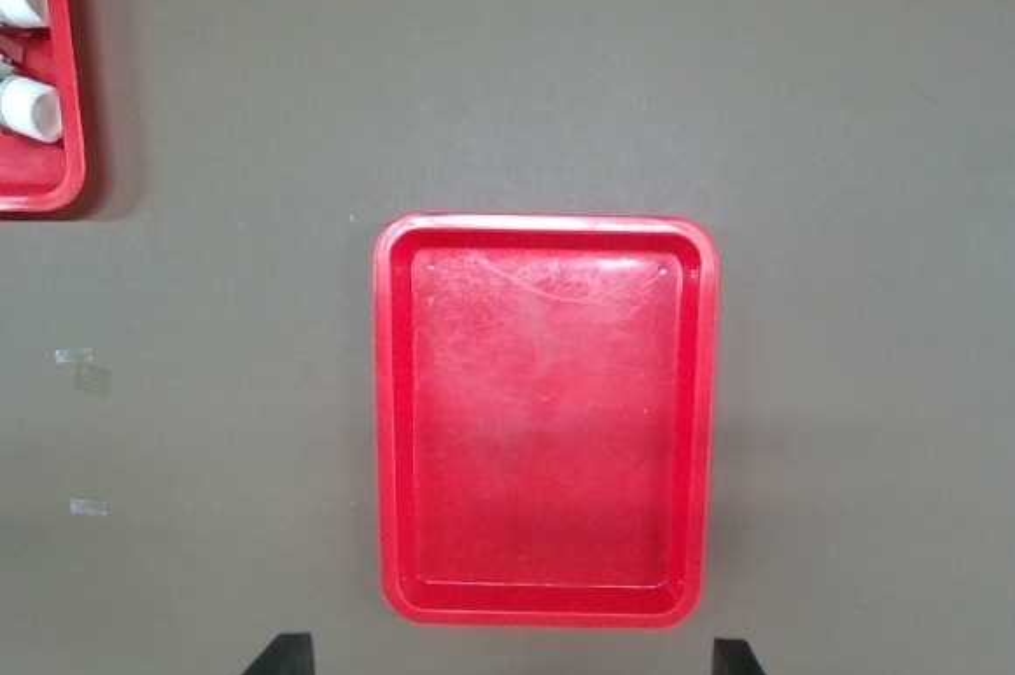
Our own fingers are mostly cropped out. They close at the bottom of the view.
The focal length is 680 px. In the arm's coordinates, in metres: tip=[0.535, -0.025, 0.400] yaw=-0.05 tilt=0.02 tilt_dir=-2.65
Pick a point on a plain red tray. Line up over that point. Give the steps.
Plain red tray: pixel (546, 343)
Where the gripper would land: (557, 415)
Offset right in the picture ≈ -0.008 m
Offset up in the picture ≈ 0.060 m
Picture right, in the arm's axes = (cos(yaw), sin(yaw)) = (cos(-0.05), sin(-0.05)) = (0.999, -0.050)
Picture up, in the arm's axes = (-sin(yaw), cos(yaw)) = (0.050, 0.999)
Move = offset right · picture right + offset up · picture up = -0.008 · (0.999, -0.050) + 0.060 · (0.050, 0.999) = (-0.005, 0.060) m
New position = tip + move = (0.535, -0.025) + (-0.005, 0.060) = (0.530, 0.035) m
Length of the move = √((-0.005)² + 0.060²) = 0.060 m
Already lined up (within 0.02 m)? 0.060 ≥ 0.02, so no
